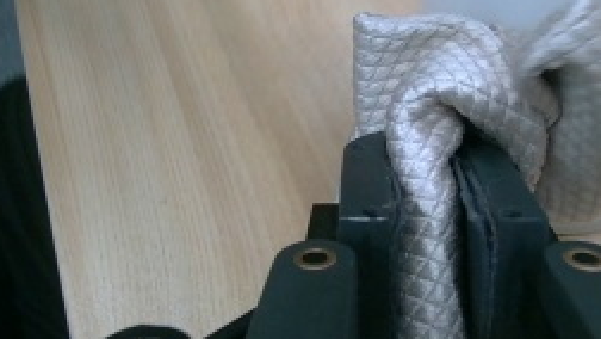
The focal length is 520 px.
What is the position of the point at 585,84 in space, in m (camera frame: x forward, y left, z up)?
(0.077, -0.046, 0.014)

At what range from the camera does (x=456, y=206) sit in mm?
84

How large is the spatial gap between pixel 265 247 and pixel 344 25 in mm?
94

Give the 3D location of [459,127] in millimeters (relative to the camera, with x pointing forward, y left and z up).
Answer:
(91, -29, 8)

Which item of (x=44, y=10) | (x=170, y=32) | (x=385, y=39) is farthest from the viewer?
(x=44, y=10)

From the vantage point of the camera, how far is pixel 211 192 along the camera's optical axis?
7.05 inches

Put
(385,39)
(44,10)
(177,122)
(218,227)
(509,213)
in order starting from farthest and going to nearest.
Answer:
(44,10) → (177,122) → (218,227) → (385,39) → (509,213)

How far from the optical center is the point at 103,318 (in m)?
0.17

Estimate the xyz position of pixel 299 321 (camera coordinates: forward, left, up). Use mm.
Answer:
(60, 0, -17)

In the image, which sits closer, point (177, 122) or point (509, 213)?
point (509, 213)

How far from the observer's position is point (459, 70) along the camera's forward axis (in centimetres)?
8.7

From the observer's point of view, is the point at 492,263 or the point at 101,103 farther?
the point at 101,103

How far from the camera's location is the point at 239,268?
16.4cm

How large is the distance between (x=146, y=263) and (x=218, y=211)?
0.087 ft

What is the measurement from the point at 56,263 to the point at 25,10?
11.8 cm

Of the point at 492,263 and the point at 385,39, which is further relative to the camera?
the point at 385,39

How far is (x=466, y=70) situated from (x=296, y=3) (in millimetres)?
141

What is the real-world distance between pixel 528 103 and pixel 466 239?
0.089 ft

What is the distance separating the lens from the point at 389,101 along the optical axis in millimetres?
96

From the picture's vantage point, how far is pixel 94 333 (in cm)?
16.4

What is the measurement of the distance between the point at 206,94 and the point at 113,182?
0.04m

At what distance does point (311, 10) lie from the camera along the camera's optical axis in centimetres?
21.0

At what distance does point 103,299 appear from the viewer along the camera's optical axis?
0.17 metres
